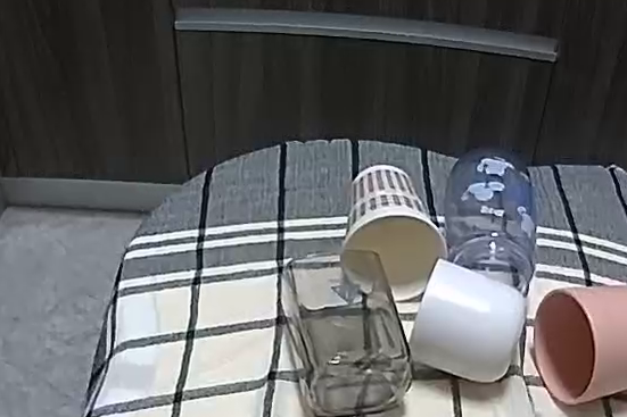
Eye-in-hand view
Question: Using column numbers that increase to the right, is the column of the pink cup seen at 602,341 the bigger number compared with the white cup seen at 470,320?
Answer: Yes

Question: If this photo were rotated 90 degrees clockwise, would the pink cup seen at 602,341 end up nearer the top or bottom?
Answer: Bottom

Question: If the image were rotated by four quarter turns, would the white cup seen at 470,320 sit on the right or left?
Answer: Right

